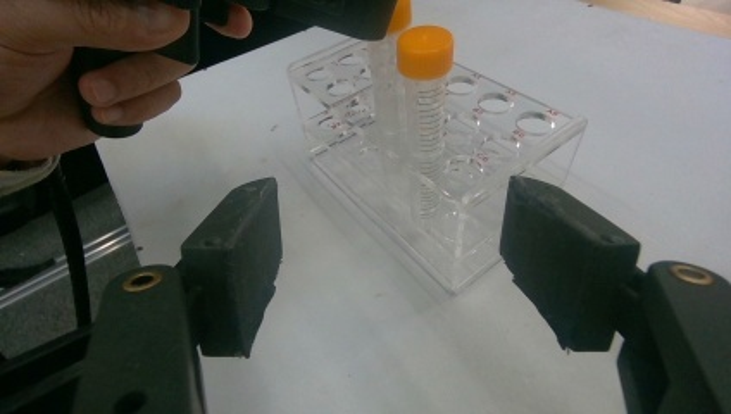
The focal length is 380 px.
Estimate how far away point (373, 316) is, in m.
0.198
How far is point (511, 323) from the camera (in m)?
0.187
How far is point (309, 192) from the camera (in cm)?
26.4
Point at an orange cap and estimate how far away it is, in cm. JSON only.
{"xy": [424, 40], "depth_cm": 13.5}
